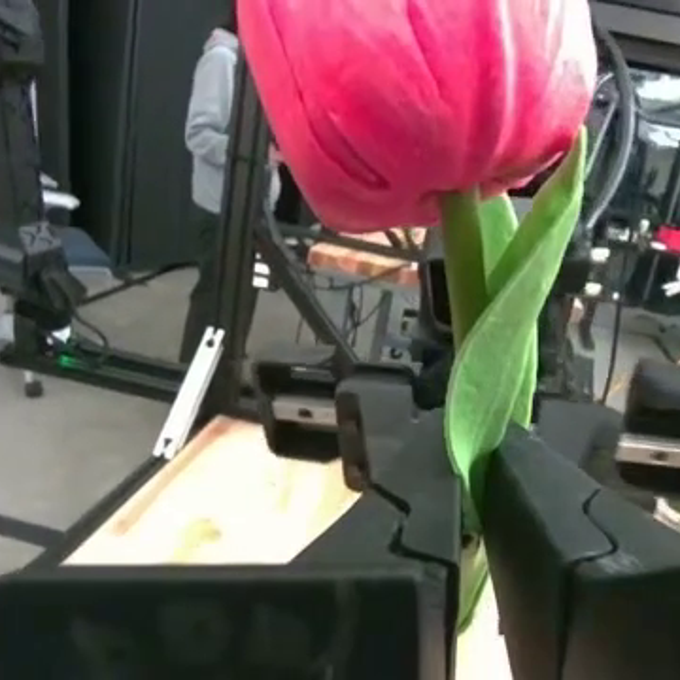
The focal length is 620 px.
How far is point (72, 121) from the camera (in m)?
3.38
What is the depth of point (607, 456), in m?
0.21
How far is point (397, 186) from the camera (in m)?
0.09
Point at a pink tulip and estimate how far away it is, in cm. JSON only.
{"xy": [424, 93], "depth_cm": 8.2}
